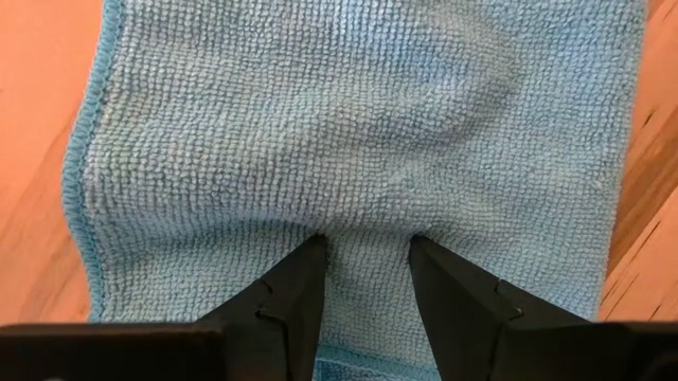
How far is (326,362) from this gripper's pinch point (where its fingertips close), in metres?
0.04

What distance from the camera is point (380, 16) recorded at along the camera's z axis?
0.10 metres

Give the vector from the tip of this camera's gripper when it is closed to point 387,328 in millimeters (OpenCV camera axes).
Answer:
(5, 26, 4)

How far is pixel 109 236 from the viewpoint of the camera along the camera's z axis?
9.9 cm

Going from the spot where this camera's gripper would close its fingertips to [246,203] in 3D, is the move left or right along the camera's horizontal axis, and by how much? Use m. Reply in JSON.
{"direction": "left", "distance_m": 0.037}

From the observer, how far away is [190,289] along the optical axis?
0.11 m

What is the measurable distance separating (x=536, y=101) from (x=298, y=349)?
0.324 ft

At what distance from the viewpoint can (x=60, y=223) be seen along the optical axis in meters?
0.11

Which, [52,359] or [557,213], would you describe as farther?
[557,213]

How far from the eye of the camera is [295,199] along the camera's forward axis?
0.324 feet

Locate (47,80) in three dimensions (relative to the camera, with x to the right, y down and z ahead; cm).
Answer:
(-8.6, -3.3, 10.0)

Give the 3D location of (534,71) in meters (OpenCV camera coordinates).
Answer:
(0.059, -0.038, 0.105)

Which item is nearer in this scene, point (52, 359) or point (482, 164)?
point (52, 359)

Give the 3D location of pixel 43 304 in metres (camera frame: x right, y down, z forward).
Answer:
(-0.096, 0.036, 0.109)

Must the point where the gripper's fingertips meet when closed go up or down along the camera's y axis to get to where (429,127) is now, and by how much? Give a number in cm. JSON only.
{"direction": "up", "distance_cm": 3.8}

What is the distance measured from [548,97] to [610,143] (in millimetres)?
24

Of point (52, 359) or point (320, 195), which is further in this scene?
point (320, 195)

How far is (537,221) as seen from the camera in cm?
10.8

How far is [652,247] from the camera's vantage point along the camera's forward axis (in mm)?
116

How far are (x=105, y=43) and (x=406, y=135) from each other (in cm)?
8.7

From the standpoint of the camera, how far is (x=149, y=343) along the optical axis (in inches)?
1.36

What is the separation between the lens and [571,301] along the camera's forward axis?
0.369 feet

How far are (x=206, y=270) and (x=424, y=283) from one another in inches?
2.61
